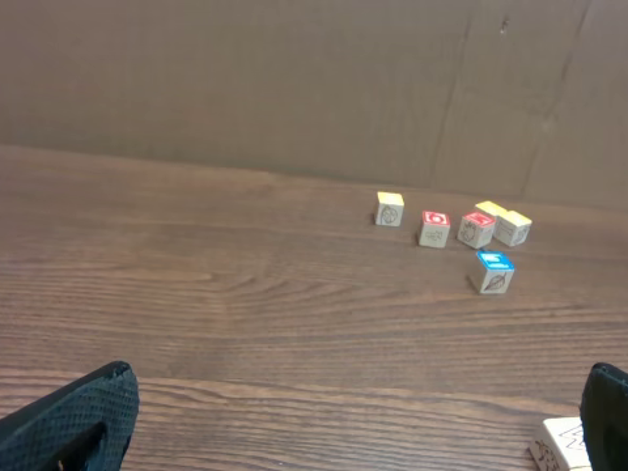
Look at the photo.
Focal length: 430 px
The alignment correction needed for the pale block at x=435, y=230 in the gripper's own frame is 9.1 centimetres to the right and 13.1 centimetres down.
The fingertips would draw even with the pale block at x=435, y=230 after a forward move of 35.8 centimetres.
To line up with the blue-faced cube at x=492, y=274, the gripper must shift right.
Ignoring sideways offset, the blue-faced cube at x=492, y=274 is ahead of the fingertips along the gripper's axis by 28.0 centimetres.
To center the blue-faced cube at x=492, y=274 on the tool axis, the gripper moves 13.4 centimetres to the right and 14.0 centimetres down.
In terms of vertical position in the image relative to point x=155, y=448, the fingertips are further up.
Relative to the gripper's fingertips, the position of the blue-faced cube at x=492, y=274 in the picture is higher.
